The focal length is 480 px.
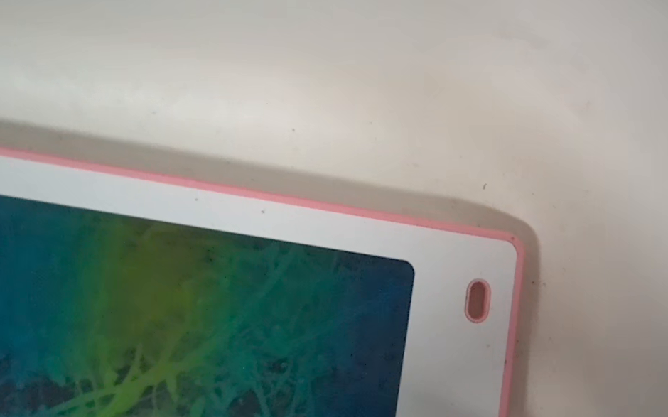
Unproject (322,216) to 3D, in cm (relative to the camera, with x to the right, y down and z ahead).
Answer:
(-0.2, 0.2, 12.4)

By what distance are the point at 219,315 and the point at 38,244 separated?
0.162 feet

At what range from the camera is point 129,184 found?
0.14 metres

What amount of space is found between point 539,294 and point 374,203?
0.05 meters

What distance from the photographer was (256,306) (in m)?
0.13

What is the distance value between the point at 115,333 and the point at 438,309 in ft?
0.27

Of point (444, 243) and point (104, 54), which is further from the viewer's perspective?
point (104, 54)

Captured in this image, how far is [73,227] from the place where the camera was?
13.8 cm

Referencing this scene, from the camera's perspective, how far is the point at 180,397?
0.13 meters

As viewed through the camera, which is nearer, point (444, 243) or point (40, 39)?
point (444, 243)

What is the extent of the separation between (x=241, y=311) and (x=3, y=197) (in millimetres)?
67

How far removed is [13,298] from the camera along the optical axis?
14.0cm

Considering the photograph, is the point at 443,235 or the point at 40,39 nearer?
the point at 443,235

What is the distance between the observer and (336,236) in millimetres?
123

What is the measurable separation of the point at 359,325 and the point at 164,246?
2.08 inches

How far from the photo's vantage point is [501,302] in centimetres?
11.4

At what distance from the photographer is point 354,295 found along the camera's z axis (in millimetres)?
122

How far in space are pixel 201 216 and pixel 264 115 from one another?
2.9 centimetres

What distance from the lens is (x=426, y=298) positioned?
0.388 feet

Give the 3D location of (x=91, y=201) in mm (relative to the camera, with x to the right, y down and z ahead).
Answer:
(-59, -1, 138)

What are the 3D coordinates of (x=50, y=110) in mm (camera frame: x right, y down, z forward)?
(-71, -23, 145)
